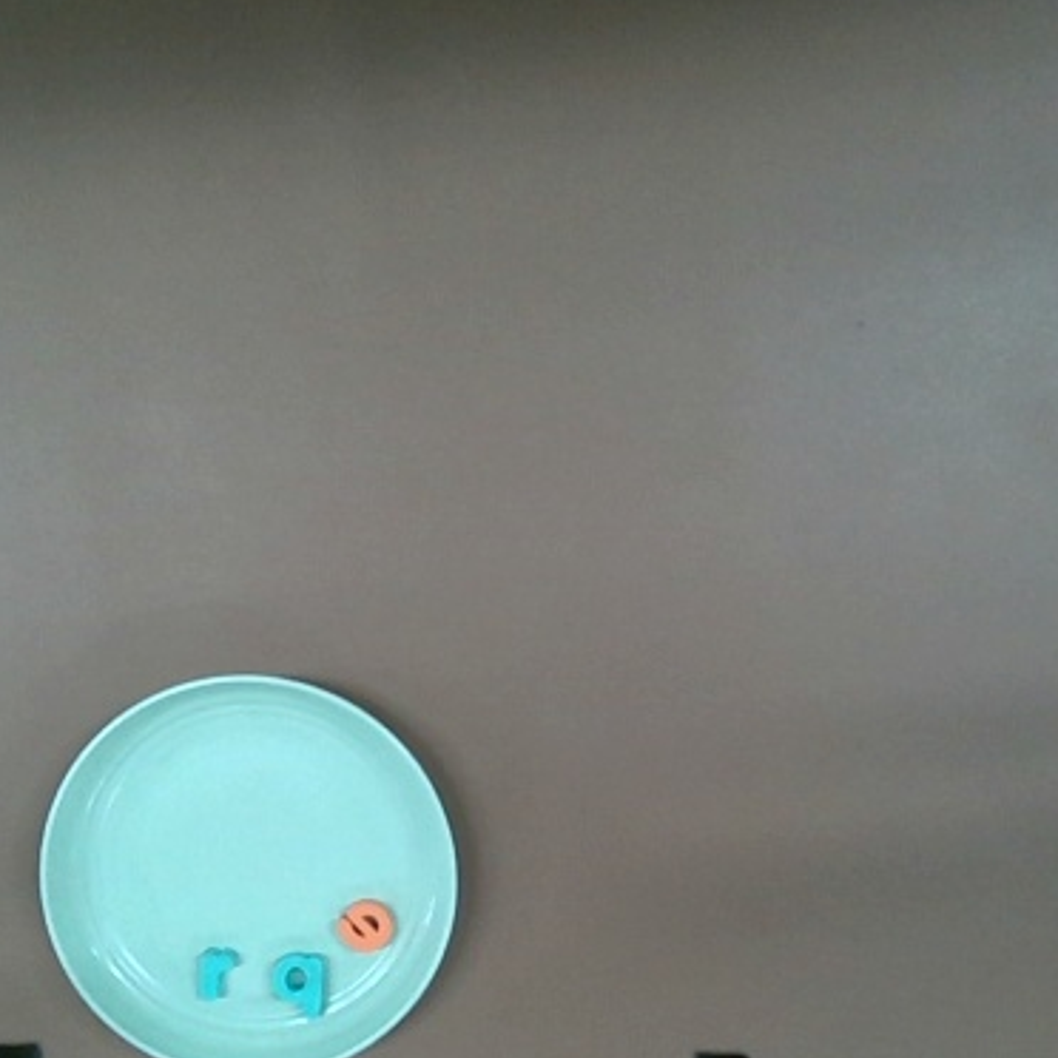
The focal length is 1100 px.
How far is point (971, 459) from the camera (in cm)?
52.5
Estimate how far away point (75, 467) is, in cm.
52.6
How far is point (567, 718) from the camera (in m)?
0.539
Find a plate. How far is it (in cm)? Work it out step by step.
Location: (246, 806)
Edge pixels: (41, 878), (456, 878)
Size in pixels = 456 - 41 = 415 px
Actual size ~ 19.9 cm
Distance = focal length * actual size / size in pixels = 1100 * 19.9 / 415 = 52.7 cm
